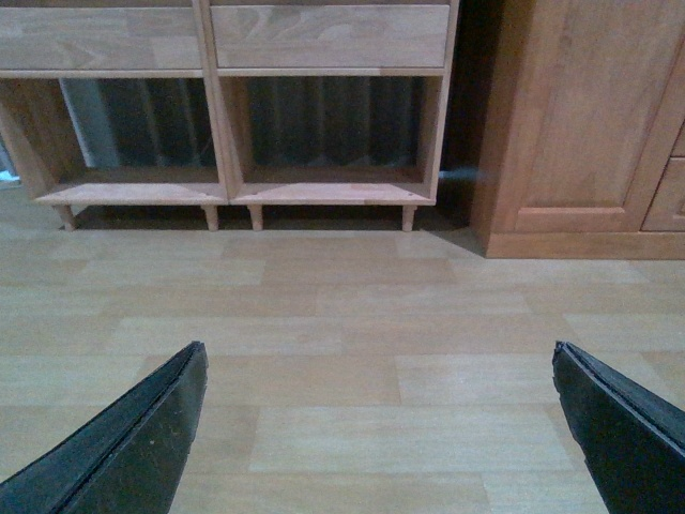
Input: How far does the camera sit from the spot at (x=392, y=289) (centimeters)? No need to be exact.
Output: Around 104 cm.
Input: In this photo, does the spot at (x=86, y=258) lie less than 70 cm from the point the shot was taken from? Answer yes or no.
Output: no
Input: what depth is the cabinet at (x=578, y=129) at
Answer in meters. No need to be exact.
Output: Maybe 1.03 m.
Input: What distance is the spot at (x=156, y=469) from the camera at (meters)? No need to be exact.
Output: Approximately 0.08 m.
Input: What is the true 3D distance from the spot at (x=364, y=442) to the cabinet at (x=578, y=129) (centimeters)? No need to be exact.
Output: 89 cm or so.
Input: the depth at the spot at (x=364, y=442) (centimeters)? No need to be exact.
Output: It's about 68 cm away.
